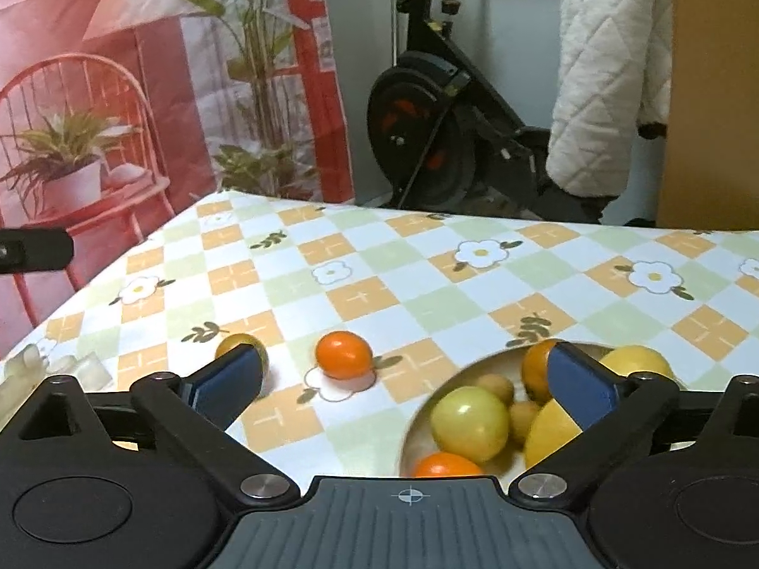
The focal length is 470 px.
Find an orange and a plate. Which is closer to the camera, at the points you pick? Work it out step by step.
Orange: pixel (344, 355), depth ≈ 34.0 cm
Plate: pixel (411, 452), depth ≈ 26.6 cm
Comparison: 26.6 < 34.0
Closer: plate
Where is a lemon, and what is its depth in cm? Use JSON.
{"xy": [554, 430], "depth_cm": 22.4}
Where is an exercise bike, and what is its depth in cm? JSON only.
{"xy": [449, 138], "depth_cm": 134.2}
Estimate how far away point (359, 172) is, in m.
1.72
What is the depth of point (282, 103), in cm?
113.5
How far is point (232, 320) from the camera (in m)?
0.43
